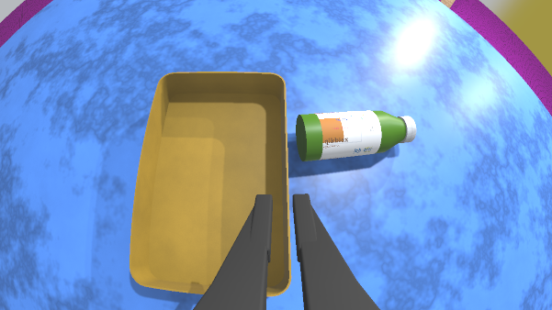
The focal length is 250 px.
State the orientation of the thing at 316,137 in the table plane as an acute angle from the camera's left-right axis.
7°
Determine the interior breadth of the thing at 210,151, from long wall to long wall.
0.13 m
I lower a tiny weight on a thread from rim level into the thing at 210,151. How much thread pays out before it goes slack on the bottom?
0.04 m
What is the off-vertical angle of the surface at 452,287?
90°
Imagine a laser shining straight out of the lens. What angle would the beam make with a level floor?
69°
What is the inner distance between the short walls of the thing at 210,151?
0.20 m
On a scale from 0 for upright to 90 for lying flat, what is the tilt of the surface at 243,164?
90°
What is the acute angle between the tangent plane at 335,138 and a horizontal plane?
30°
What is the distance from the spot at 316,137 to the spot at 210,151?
0.11 m
